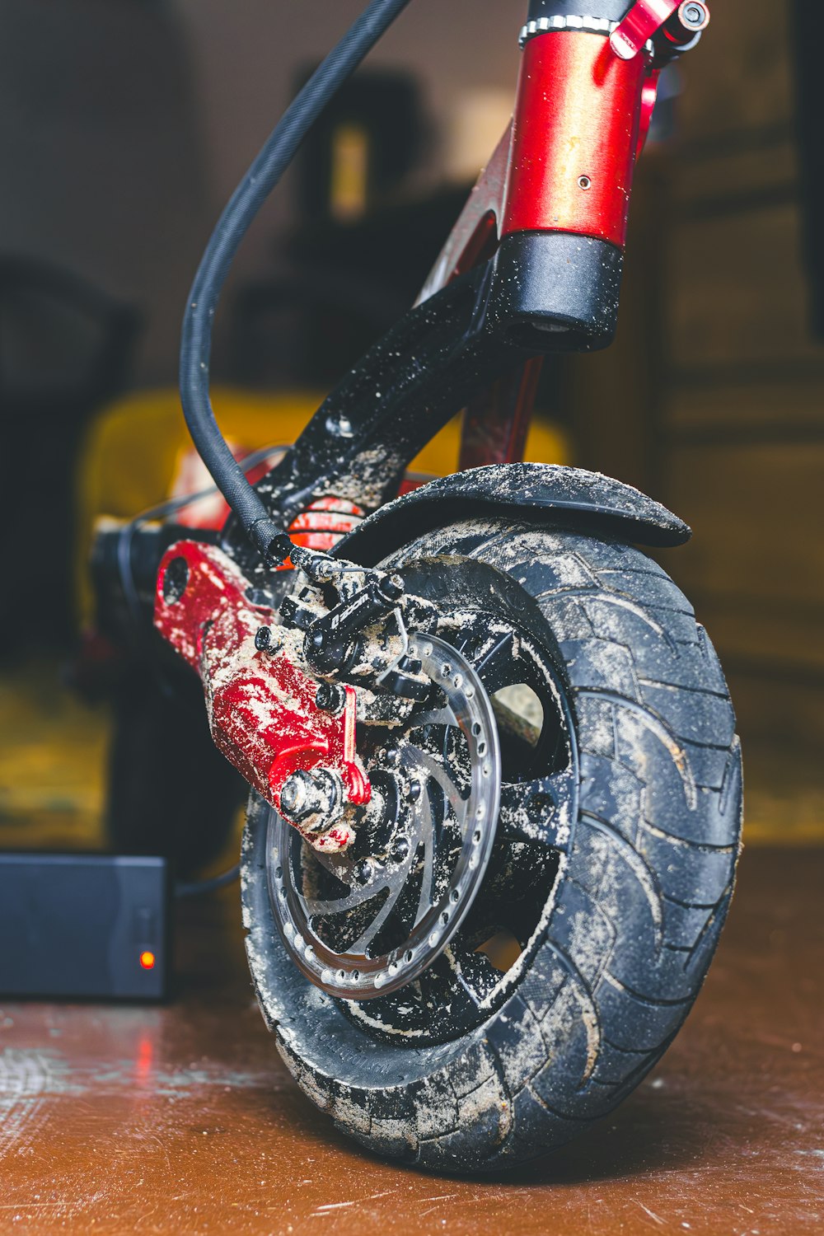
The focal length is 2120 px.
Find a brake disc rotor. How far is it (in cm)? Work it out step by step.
Position in the image: (420, 855)
Edge pixels: (326, 989), (482, 685)
Apparent size = √((482 − 326)² + (989 − 685)²) = 342 px
Real size ≈ 13.3 cm
Depth = focal length × real size / apparent size = 2120 × 13.3 / 342 = 82.4 cm
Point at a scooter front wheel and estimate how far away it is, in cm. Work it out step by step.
Position in the image: (510, 860)
Edge pixels: (402, 1157), (624, 544)
Apparent size = √((624 − 402)² + (1157 − 544)²) = 652 px
Real size ≈ 24.5 cm
Depth = focal length × real size / apparent size = 2120 × 24.5 / 652 = 79.7 cm
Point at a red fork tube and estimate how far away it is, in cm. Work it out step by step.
Position in the image: (567, 190)
Edge pixels: (550, 348), (587, 32)
Apparent size = √((587 − 550)² + (348 − 32)²) = 318 px
Real size ≈ 12.9 cm
Depth = focal length × real size / apparent size = 2120 × 12.9 / 318 = 86.0 cm
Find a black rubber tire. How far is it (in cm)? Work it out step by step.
Position in the image: (594, 901)
Edge pixels: (436, 1168), (678, 590)
Apparent size = √((678 − 436)² + (1168 − 590)²) = 627 px
Real size ≈ 22.9 cm
Depth = focal length × real size / apparent size = 2120 × 22.9 / 627 = 77.4 cm
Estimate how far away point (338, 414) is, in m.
0.981
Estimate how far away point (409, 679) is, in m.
0.831
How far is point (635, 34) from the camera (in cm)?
84.0
